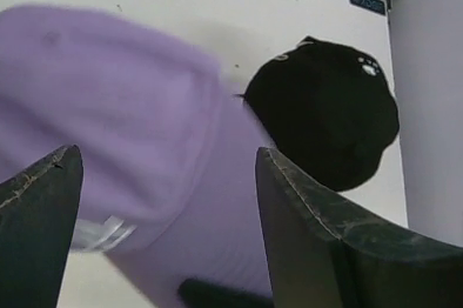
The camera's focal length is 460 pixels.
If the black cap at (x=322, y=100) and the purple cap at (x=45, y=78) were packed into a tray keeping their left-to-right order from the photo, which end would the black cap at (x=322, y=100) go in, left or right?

Right.

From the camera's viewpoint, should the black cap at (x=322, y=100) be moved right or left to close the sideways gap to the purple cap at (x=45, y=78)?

Left.

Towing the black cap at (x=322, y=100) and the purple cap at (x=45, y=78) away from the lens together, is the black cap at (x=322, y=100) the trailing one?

No.

